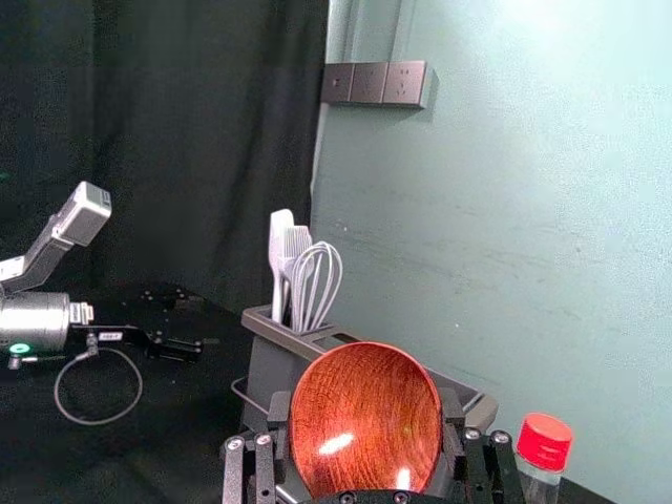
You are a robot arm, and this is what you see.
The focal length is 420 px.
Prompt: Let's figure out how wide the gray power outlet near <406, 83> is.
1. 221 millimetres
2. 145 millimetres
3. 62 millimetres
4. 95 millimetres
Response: 4.

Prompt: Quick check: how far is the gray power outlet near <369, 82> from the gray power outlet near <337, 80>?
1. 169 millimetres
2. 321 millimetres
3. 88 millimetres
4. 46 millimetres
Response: 3.

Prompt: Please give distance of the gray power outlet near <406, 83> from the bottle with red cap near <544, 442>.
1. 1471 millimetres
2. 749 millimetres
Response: 2.

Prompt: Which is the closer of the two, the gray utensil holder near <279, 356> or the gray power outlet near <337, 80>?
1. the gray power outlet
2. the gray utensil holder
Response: 2.

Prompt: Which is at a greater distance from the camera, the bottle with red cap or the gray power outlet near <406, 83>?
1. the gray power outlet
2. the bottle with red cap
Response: 1.

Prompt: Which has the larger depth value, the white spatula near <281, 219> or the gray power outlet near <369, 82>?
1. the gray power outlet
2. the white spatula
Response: 1.

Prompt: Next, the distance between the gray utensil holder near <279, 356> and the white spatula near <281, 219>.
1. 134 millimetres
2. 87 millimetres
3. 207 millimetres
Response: 1.

